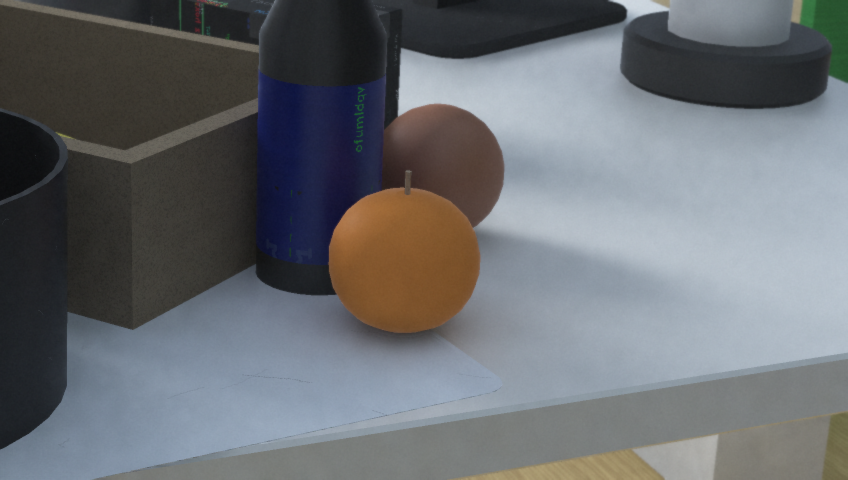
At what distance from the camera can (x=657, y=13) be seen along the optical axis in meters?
1.22

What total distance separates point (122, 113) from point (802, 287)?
380 mm

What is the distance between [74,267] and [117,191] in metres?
0.05

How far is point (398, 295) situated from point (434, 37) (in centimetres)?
52.8

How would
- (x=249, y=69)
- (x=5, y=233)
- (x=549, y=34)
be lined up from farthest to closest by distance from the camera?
1. (x=549, y=34)
2. (x=249, y=69)
3. (x=5, y=233)

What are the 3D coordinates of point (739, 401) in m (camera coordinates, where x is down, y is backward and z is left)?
(0.069, -0.739, -0.135)

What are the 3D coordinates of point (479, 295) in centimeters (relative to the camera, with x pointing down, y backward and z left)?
(2.6, -80.0, -2.6)

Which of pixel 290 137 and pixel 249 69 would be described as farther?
pixel 249 69

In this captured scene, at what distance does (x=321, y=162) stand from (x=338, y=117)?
0.02m

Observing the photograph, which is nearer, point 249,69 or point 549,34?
point 249,69

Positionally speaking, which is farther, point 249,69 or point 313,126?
point 249,69

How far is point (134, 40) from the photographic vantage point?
93.5 centimetres

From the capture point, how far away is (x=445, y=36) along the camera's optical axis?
1.23m

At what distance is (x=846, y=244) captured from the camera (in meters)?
0.89

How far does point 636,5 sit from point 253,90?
0.57 m

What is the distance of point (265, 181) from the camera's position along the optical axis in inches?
30.84

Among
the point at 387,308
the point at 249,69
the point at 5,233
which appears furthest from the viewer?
the point at 249,69

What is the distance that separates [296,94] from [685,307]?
0.669ft

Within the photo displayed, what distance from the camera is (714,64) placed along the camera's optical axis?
1.11 metres

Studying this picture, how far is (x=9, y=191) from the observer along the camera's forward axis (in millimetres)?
717

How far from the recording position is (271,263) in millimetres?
793

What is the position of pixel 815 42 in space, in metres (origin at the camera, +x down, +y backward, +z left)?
(-0.132, -1.156, -0.261)

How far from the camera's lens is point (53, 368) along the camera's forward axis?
0.66 meters
